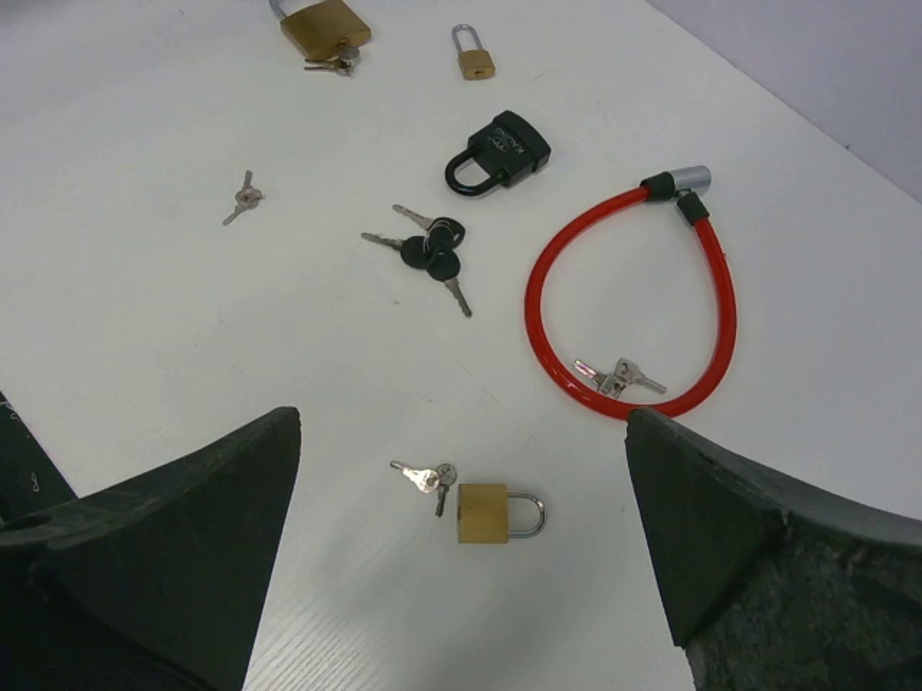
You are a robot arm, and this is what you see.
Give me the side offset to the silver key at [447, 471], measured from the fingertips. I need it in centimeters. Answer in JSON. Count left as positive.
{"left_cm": 1.2}

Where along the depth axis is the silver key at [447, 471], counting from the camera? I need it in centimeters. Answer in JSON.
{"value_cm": 37.4}

